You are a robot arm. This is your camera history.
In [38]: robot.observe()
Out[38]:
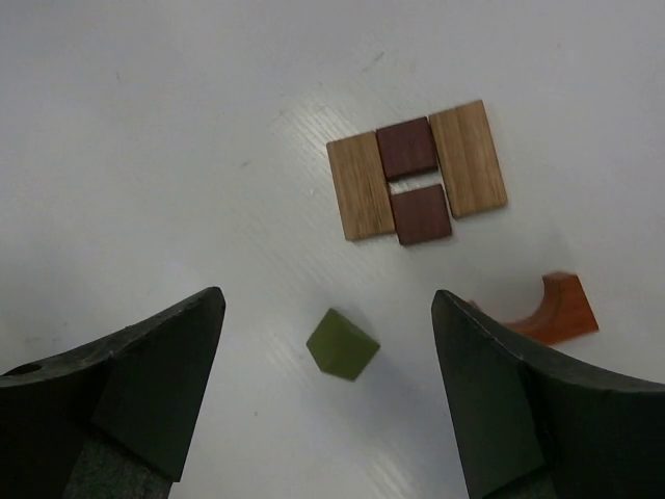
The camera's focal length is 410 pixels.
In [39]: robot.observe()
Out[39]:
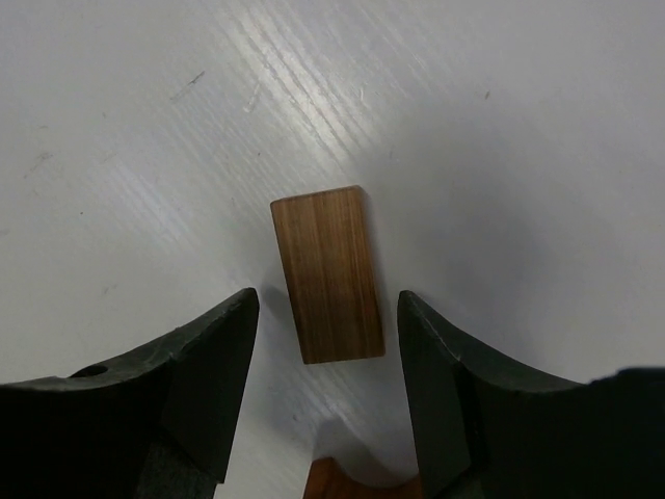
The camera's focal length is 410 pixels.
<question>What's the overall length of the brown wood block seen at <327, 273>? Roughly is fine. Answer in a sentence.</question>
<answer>Tip to tip, the brown wood block seen at <327, 273> measures about 6 centimeters.</answer>
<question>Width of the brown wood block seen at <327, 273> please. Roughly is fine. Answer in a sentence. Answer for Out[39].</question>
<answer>A gripper closing on the brown wood block seen at <327, 273> needs an opening of about 3 centimeters.</answer>
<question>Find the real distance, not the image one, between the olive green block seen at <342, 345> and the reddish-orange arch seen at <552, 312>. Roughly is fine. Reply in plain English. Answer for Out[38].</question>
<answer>Straight-line distance, the olive green block seen at <342, 345> to the reddish-orange arch seen at <552, 312>: 11 centimeters.</answer>
